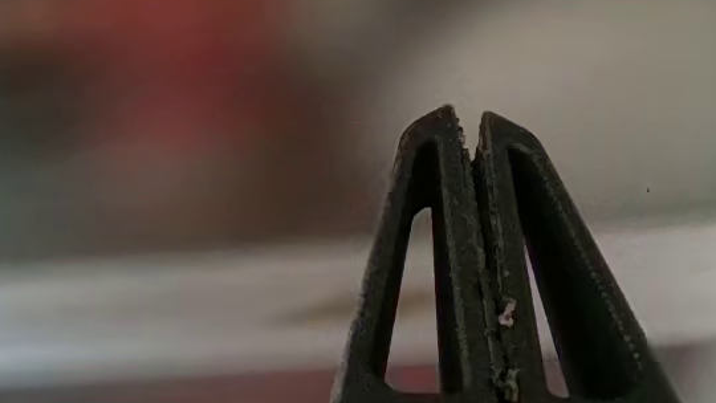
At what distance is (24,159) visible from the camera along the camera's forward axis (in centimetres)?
45.9

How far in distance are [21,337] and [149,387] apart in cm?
8.1

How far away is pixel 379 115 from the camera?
473 millimetres

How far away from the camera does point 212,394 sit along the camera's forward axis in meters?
0.550

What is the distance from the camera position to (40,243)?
48.3 cm

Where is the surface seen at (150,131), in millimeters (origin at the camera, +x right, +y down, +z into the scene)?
(-107, -37, 462)

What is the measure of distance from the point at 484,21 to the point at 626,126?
11.2 centimetres

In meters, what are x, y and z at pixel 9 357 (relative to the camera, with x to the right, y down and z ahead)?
(-0.199, 0.089, 0.514)

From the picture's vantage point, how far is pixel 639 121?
0.497 meters

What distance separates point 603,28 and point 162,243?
0.271 m

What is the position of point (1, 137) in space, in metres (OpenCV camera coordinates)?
(-0.180, -0.033, 0.450)

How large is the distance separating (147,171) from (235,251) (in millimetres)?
68

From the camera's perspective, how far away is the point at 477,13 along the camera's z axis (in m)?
0.450

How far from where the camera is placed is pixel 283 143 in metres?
0.475

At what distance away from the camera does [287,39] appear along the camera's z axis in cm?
44.5

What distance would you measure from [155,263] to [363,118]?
0.473 ft

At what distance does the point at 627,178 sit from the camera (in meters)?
0.518

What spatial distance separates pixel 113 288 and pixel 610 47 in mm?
309
